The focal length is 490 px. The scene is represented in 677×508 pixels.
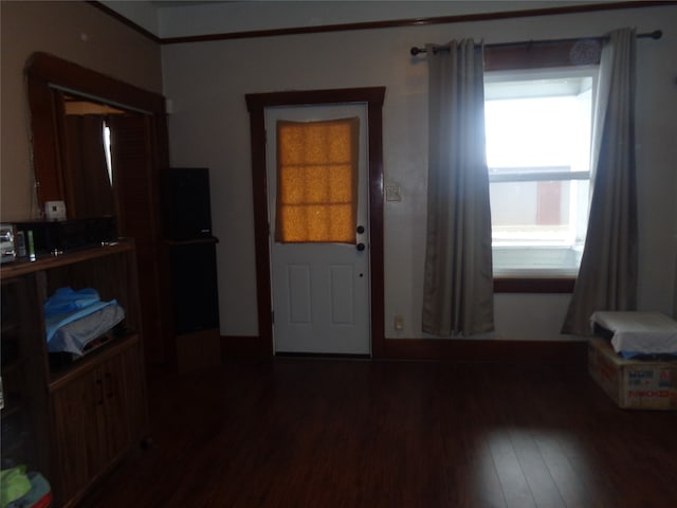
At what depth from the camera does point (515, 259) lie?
3791 mm

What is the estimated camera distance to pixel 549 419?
2.85 m

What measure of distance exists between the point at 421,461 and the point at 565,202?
232 centimetres

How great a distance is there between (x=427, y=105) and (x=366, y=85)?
49cm

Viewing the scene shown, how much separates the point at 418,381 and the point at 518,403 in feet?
2.27

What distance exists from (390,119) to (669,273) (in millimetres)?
2326

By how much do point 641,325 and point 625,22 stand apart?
2092 millimetres

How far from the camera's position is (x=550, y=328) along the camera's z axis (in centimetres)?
372

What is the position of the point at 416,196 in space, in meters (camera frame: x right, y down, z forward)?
(0.60, -0.44, 3.74)

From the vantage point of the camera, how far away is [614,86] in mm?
3287

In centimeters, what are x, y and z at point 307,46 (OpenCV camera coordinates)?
(-24, -160, 374)

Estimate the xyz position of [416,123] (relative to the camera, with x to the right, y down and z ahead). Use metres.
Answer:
(0.59, -0.99, 3.67)

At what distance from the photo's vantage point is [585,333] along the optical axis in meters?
3.49

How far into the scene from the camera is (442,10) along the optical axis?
140 inches

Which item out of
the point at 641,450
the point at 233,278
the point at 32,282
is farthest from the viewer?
the point at 233,278

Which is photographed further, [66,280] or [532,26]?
[532,26]

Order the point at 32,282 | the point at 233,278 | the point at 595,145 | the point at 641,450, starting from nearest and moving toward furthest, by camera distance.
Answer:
the point at 32,282 < the point at 641,450 < the point at 595,145 < the point at 233,278

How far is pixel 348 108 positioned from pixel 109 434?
2.71 meters

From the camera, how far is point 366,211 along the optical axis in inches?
150

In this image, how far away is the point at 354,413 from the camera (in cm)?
298

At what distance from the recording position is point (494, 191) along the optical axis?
3.73m

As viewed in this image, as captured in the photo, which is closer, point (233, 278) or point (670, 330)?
point (670, 330)
